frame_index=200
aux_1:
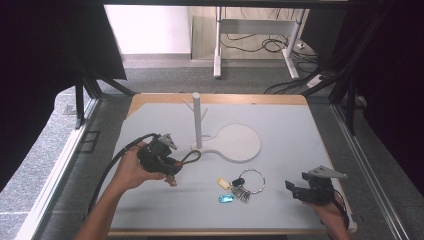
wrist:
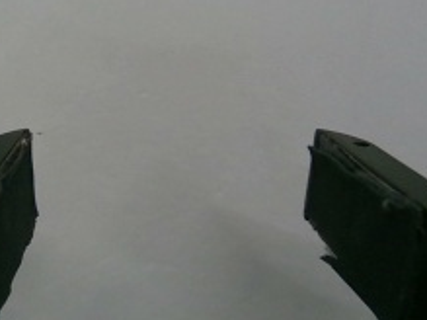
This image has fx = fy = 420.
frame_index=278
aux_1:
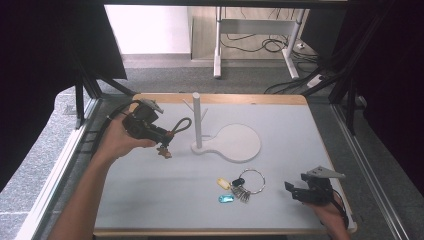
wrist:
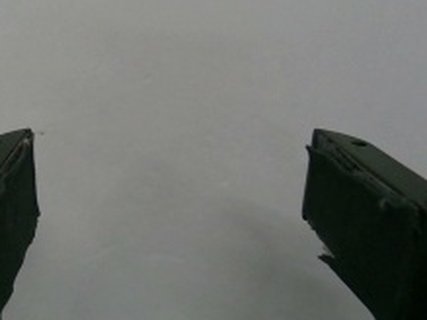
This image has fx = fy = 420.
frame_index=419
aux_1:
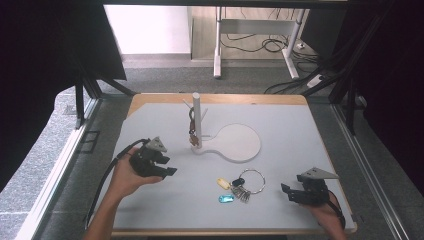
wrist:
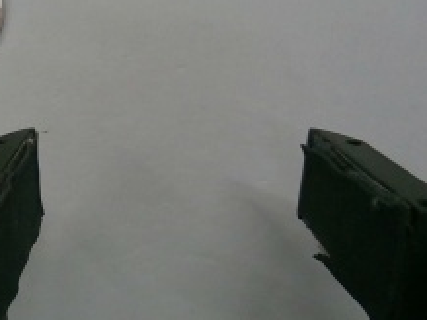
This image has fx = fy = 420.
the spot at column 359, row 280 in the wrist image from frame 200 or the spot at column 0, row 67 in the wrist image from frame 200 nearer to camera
The spot at column 359, row 280 in the wrist image from frame 200

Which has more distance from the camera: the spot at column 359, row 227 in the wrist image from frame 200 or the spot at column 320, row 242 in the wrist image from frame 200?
The spot at column 320, row 242 in the wrist image from frame 200

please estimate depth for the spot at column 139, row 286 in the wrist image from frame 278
11.5 centimeters

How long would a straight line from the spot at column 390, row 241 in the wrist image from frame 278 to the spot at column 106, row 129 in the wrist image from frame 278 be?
8.9 centimeters

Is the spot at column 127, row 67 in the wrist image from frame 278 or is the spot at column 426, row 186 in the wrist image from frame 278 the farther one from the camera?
The spot at column 127, row 67 in the wrist image from frame 278

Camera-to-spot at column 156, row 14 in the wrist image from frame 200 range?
17.0 centimeters

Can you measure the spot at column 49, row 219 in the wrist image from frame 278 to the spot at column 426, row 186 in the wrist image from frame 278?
9.3 centimeters

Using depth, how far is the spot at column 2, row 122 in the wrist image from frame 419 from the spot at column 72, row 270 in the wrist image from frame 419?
5.2 centimeters

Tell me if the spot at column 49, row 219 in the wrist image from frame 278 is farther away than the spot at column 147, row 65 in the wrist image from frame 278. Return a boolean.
False

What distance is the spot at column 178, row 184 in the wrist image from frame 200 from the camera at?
13.6 centimeters

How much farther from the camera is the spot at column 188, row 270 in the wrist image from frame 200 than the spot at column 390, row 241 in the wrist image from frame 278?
4.7 centimeters

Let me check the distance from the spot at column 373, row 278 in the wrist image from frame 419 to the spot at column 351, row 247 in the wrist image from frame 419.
0.7 centimeters

